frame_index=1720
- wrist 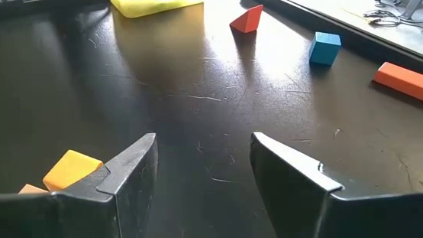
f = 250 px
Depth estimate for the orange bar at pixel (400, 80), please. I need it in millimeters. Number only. 281
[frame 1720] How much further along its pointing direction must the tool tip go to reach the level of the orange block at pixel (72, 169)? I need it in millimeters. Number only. 55
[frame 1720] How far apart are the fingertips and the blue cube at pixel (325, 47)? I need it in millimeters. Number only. 284
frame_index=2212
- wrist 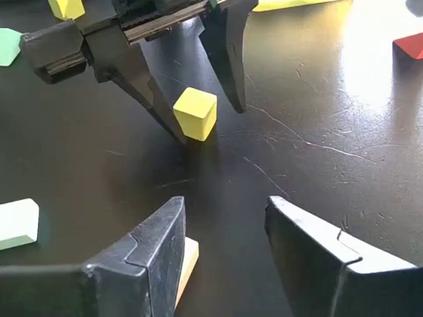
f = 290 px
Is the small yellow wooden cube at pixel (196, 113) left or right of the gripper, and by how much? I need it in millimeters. left: 15
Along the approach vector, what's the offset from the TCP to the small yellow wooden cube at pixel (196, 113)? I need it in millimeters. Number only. 138
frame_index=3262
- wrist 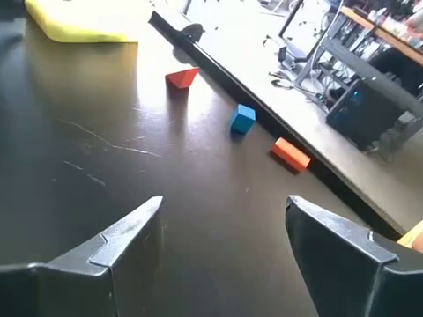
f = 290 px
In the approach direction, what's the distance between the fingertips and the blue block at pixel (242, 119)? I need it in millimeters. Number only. 352
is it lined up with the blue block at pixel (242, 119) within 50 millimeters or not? No
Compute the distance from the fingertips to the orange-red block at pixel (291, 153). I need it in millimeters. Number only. 371
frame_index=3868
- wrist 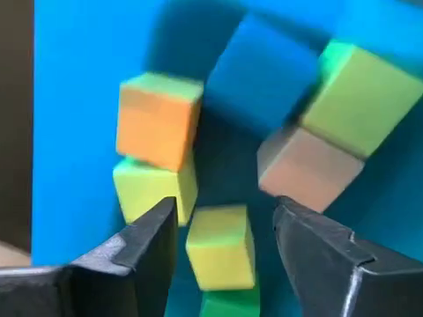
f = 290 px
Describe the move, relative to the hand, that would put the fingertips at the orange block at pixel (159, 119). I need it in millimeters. left: 26; up: 32; forward: 13
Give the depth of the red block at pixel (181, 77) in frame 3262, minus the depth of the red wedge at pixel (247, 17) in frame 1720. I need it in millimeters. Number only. 94
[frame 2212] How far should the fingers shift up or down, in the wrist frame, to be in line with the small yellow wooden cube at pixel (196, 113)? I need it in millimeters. up: 8
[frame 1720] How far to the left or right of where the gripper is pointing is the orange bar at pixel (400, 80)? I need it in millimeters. right: 237
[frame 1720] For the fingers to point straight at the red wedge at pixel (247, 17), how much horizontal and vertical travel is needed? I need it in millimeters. right: 87; up: 42
